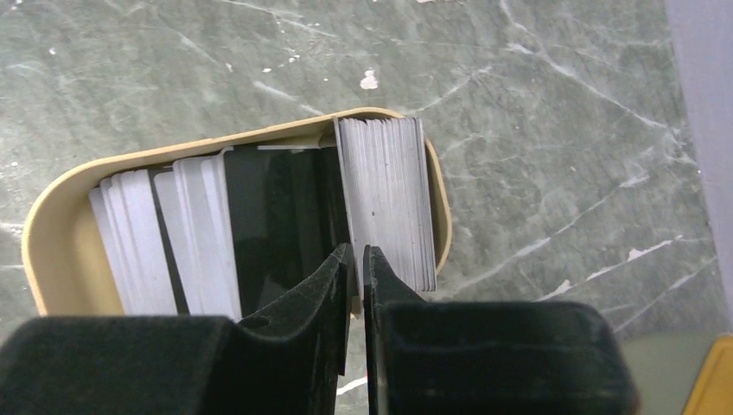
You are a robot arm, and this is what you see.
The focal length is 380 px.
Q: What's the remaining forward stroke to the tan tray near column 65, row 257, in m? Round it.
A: About 0.01 meters, forward only.
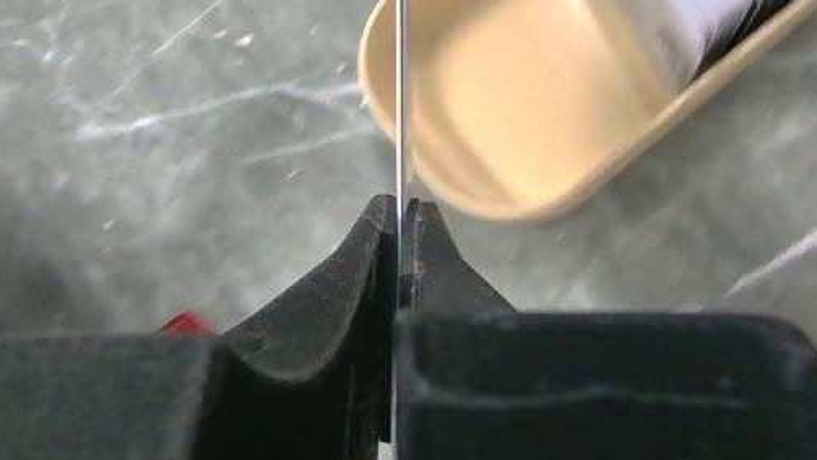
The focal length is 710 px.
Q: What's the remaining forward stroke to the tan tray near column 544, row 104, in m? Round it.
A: About 0.11 meters, forward only.
